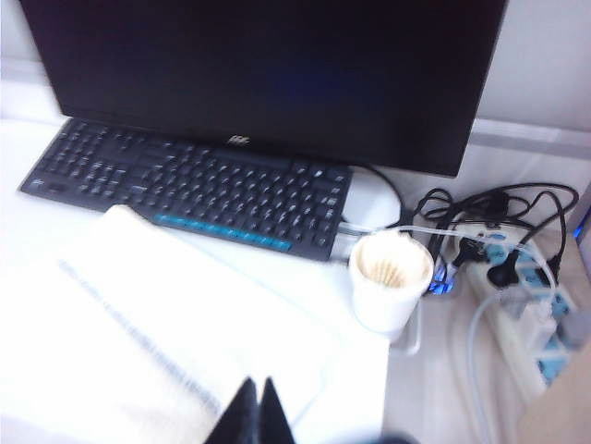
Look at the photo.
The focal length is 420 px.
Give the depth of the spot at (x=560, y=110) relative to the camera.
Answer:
Roughly 21 inches
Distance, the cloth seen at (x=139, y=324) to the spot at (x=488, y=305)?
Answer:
Roughly 16 inches
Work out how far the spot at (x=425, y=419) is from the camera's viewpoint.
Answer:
Roughly 17 inches
